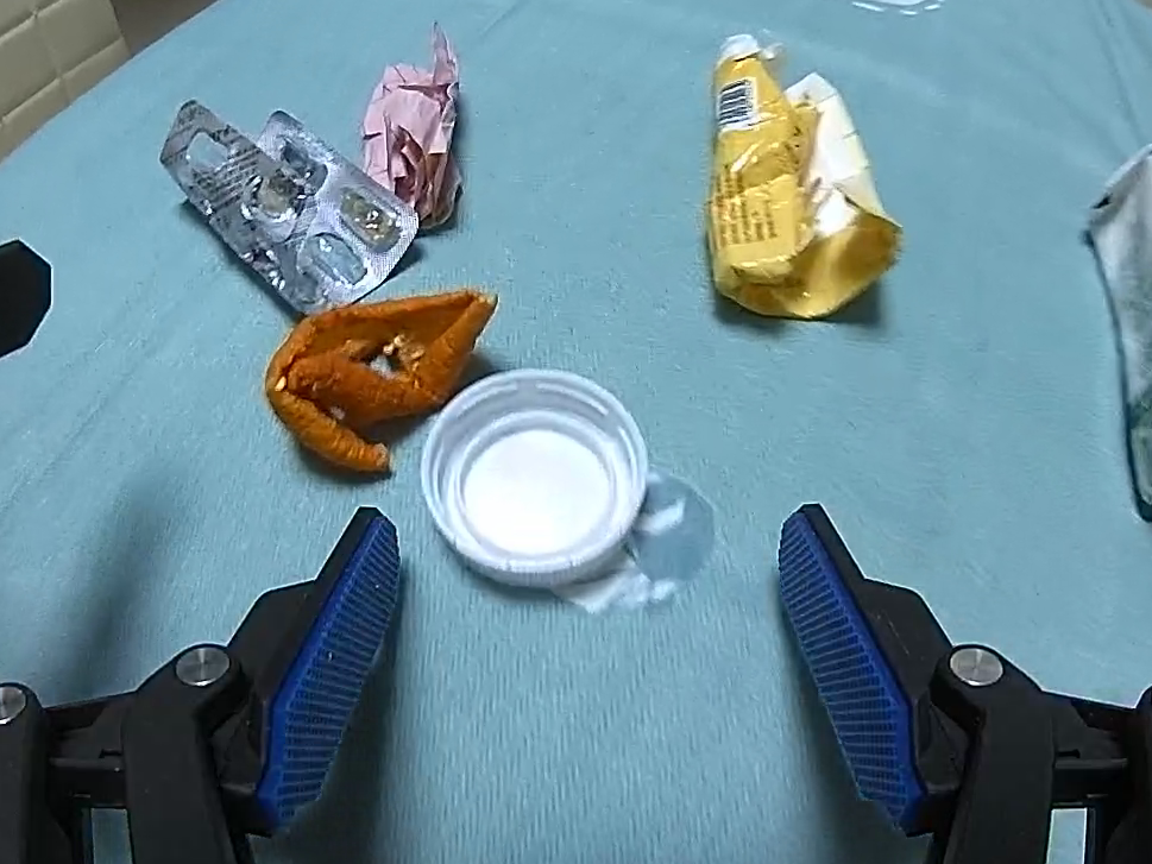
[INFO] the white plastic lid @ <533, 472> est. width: 4.0 centimeters
